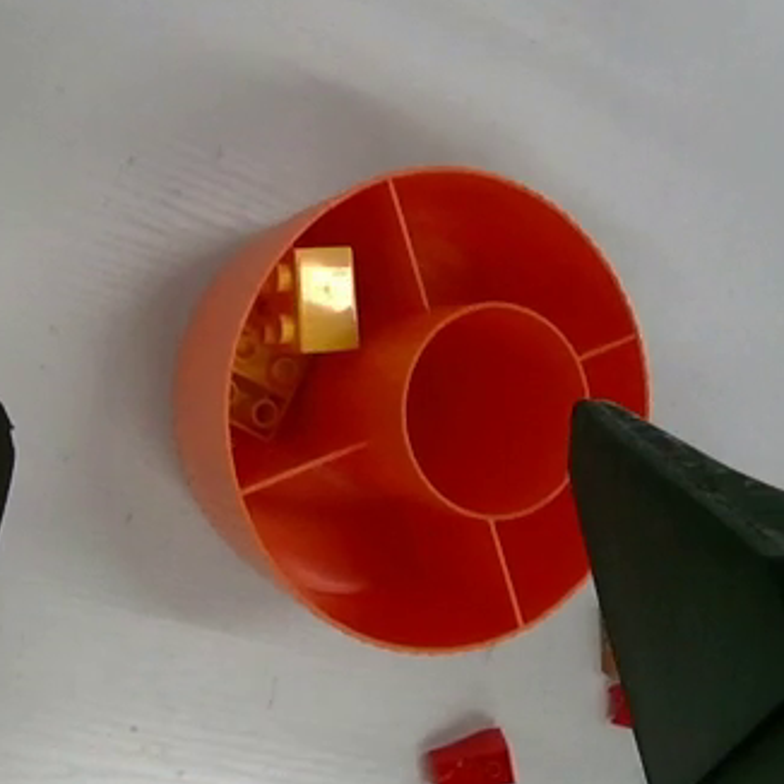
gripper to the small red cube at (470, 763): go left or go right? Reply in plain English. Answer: The side of the gripper that the small red cube at (470, 763) is on is the right.
